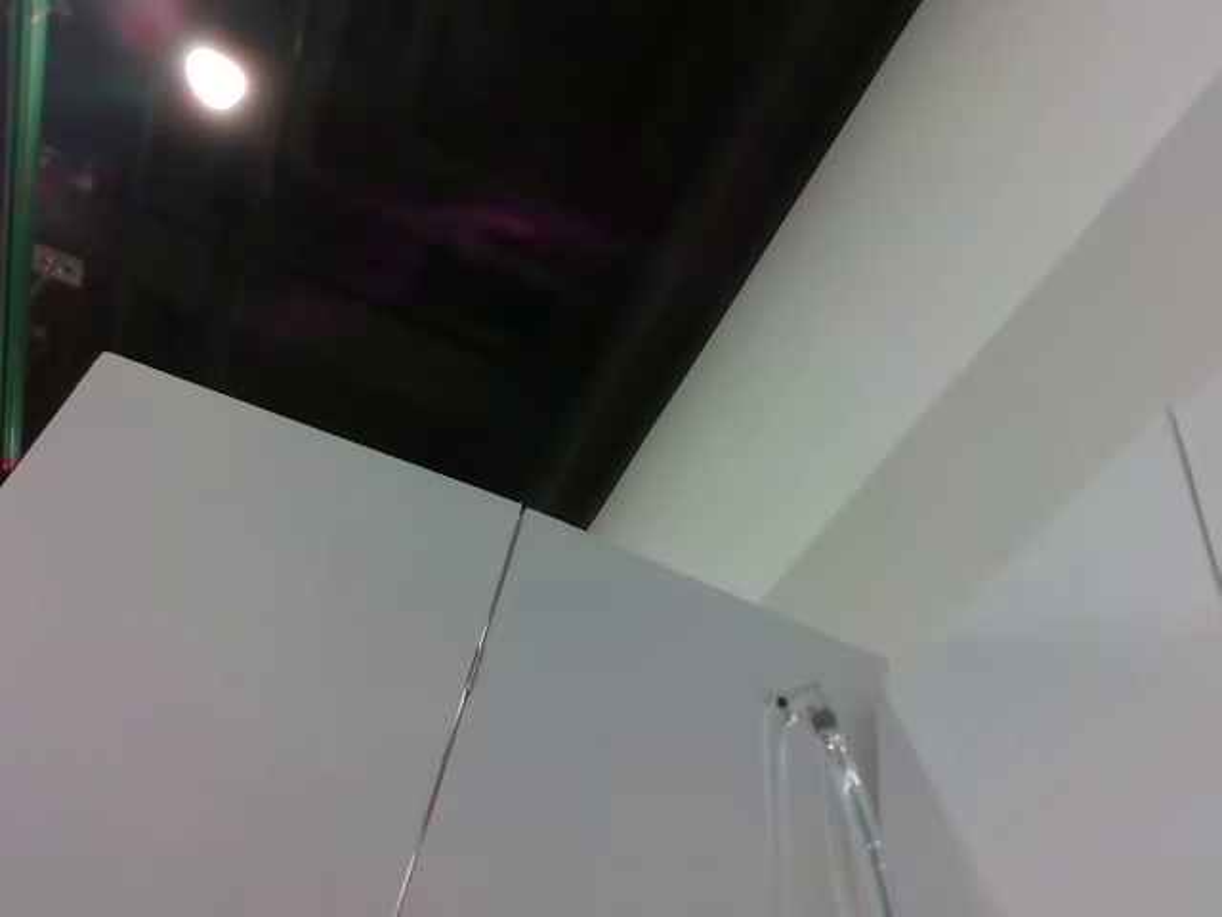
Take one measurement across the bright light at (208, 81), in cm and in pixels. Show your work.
True span: about 13.9 cm
Opposite edges: (196, 94), (231, 59)
Span in the image = sqrt((231 - 196)^2 + (94 - 59)^2) = 49 px
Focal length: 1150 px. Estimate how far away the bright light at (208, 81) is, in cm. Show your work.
Distance = focal length * true span / span in the image = 1150 * 13.9 / 49 = 326.2 cm
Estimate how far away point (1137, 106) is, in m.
1.32
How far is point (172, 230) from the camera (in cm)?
362.4
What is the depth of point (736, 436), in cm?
241.4
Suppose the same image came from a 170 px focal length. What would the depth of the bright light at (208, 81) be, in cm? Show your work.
Distance = focal length * true span / span in the image = 170 * 13.9 / 49 = 48.2 cm
